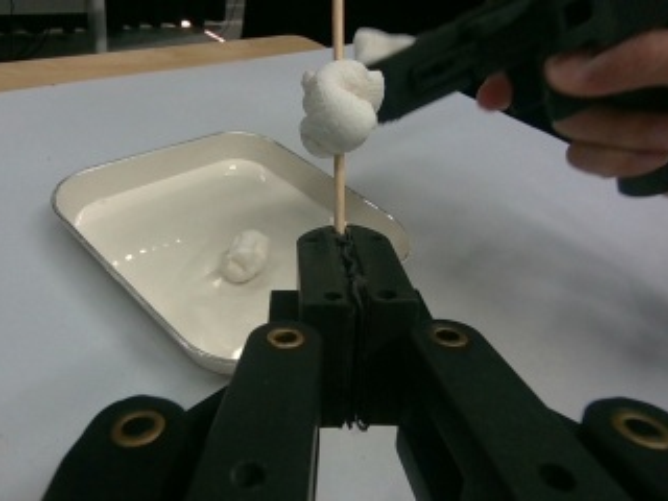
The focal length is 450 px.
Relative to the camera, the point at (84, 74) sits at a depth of 39.3 cm.
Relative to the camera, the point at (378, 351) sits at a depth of 7.7 cm.
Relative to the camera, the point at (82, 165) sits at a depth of 26.5 cm.
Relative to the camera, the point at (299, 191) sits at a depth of 30.0 cm.
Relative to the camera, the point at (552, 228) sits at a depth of 35.6 cm.
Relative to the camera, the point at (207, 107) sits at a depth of 36.4 cm.
